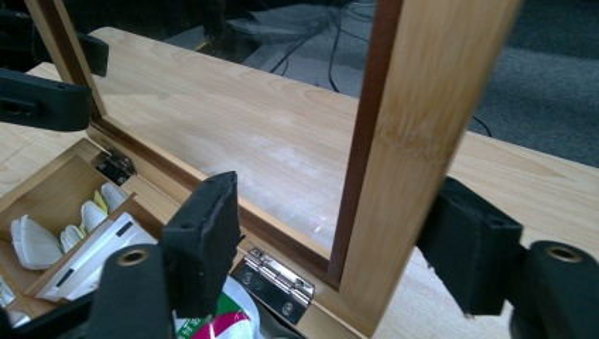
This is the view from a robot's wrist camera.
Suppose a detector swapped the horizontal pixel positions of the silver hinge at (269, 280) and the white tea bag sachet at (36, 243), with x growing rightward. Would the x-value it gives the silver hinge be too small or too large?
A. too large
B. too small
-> B. too small
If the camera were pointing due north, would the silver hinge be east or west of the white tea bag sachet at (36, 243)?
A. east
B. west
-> A. east
